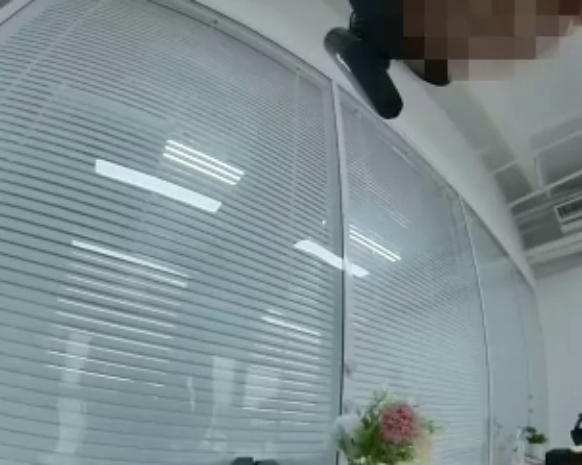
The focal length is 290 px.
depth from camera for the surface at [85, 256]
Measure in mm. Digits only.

442

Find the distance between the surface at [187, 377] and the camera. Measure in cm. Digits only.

44.7

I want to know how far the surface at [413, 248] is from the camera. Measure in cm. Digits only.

114.8

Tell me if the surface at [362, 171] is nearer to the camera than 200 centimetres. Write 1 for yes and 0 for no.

1

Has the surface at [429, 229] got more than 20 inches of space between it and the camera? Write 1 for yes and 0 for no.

1

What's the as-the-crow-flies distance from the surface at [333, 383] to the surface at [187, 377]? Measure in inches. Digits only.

14.2

